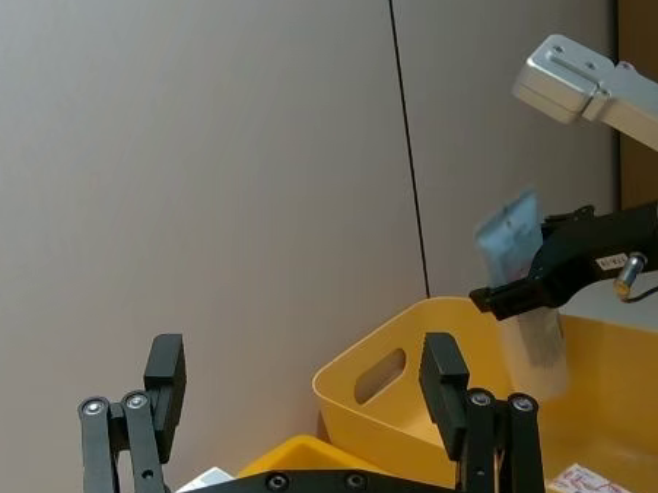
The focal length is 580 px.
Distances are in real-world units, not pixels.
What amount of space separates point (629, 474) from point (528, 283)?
0.207 m

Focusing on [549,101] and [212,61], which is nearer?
[549,101]

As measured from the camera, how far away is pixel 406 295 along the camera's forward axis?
0.577 meters

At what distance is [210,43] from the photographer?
15.30 inches

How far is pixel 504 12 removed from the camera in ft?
2.073

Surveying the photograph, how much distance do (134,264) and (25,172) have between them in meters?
0.089

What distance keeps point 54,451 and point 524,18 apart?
0.633m

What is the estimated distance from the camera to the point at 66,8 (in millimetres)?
318

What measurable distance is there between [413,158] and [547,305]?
0.680ft

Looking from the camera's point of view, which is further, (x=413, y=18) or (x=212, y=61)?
(x=413, y=18)

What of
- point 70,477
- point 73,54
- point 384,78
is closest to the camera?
point 73,54

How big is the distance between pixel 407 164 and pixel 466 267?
15.4cm

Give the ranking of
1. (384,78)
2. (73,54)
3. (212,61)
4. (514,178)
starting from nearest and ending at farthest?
(73,54) < (212,61) < (384,78) < (514,178)

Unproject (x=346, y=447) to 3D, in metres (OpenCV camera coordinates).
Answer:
(0.014, 0.160, 0.460)

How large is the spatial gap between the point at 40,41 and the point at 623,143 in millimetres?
805

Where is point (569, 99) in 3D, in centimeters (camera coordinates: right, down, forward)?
(13.1, -8.0, 32.4)

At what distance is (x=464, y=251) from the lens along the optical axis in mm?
635

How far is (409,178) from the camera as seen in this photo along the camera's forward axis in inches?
21.89

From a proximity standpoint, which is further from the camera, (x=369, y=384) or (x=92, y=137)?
(x=369, y=384)

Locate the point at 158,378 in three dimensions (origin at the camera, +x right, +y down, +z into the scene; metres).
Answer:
(-0.050, 0.038, 0.163)

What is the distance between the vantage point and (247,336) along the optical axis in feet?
1.450

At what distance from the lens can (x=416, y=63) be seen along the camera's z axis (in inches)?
21.35

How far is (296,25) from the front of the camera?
17.30 inches
